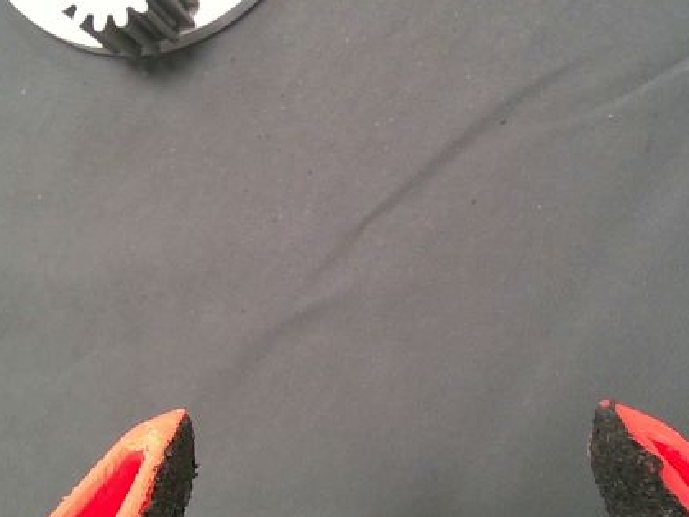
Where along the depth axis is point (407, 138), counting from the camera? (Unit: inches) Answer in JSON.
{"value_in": 8.7}
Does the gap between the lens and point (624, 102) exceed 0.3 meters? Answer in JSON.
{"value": false}
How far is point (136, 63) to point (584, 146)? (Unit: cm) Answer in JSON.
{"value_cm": 16.4}
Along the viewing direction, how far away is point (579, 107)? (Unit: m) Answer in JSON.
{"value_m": 0.213}
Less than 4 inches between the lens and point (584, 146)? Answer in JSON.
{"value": false}
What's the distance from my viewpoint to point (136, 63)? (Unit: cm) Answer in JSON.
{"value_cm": 23.8}
